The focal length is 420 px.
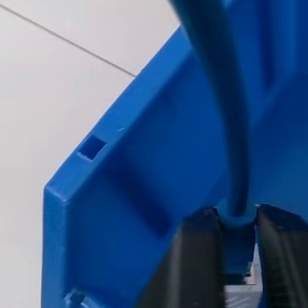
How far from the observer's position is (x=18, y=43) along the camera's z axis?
298 mm

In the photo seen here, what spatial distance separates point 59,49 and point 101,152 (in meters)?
0.172

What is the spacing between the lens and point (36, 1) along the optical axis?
1.024ft

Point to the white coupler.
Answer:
(240, 298)

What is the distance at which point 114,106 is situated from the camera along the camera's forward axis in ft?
0.456

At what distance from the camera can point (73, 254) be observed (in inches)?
5.25

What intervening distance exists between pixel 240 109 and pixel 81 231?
0.083 metres

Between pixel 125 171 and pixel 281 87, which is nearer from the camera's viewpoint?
pixel 125 171

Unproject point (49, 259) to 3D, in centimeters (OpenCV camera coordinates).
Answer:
(-3.3, 3.4, 13.4)

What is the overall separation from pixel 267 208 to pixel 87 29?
22.6 cm

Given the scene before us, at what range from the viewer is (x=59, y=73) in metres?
0.273

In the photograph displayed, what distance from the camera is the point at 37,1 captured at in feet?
1.022

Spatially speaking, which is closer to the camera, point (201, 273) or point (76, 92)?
point (201, 273)

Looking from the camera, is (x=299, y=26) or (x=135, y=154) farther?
(x=299, y=26)

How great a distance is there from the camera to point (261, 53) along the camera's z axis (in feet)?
0.591

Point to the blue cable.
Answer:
[200,14]

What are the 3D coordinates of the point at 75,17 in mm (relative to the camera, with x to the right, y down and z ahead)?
(-52, -92, 292)

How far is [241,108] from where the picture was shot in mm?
66

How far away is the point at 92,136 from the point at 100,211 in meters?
0.025
